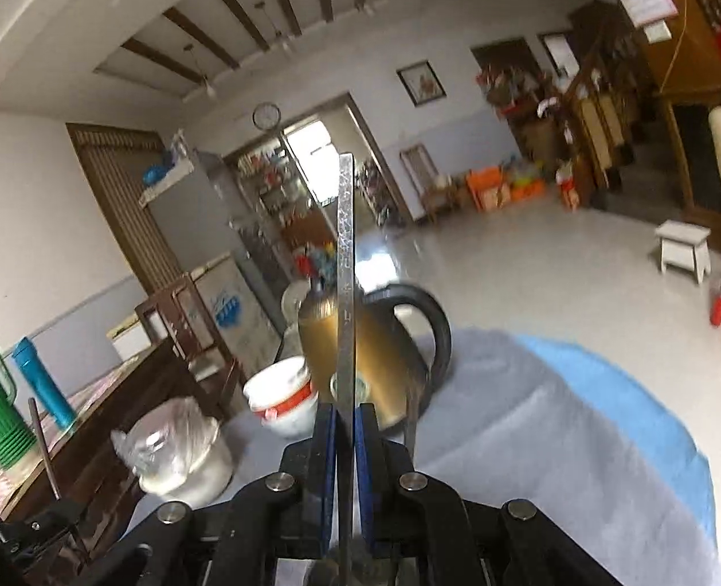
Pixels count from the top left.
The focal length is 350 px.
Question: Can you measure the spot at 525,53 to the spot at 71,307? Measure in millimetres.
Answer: ~5729 millimetres

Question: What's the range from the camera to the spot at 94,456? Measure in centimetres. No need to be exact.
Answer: ~49 centimetres

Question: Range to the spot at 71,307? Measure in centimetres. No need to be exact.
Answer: ~148 centimetres

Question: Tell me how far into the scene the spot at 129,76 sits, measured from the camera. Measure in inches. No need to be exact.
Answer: ~81 inches

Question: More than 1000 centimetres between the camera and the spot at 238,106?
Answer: no

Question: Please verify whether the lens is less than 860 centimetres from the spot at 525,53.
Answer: yes

